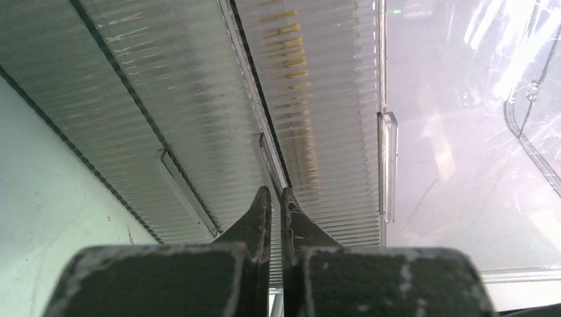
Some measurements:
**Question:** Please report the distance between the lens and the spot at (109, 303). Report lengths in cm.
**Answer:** about 3.0 centimeters

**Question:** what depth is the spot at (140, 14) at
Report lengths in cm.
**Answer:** about 10.1 centimeters

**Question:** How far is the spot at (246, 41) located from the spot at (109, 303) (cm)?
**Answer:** about 9.5 centimeters

